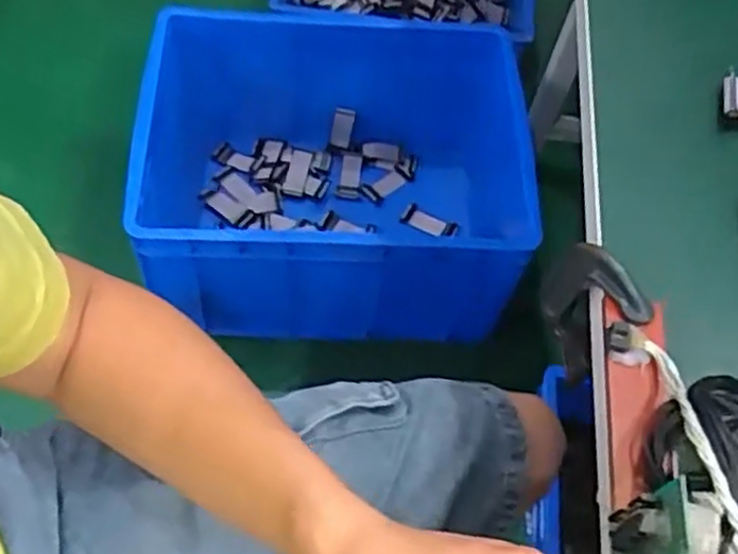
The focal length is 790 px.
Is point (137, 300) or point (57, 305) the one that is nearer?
point (57, 305)

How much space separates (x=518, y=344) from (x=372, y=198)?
36.5 centimetres

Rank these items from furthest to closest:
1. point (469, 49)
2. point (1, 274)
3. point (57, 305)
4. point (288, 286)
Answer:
point (469, 49) > point (288, 286) > point (57, 305) > point (1, 274)

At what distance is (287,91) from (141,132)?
0.35 meters

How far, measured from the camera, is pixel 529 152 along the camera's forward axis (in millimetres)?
1306

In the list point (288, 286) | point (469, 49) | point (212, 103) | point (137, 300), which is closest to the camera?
point (137, 300)

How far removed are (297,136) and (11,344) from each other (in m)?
1.08

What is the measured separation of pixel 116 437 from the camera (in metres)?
0.45

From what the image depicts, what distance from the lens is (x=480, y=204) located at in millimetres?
1424

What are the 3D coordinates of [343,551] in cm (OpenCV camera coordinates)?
(-1.1, 11.3, 32.8)

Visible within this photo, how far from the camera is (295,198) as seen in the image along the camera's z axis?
1389 mm

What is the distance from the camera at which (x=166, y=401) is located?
1.352 ft

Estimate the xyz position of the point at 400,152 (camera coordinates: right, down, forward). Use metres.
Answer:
(0.059, -0.230, 1.448)

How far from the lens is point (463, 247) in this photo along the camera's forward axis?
1034mm

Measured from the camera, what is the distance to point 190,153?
4.623ft

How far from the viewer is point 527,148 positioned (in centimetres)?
130.3

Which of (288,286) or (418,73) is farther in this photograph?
(418,73)

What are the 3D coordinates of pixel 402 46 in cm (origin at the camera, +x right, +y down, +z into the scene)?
(5.6, -38.0, 128.7)

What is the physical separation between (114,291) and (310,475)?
0.18m

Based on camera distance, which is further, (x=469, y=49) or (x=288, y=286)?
(x=469, y=49)

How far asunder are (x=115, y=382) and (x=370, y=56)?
0.99 m

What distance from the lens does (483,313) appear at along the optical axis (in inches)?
46.91

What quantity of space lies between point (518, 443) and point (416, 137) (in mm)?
890
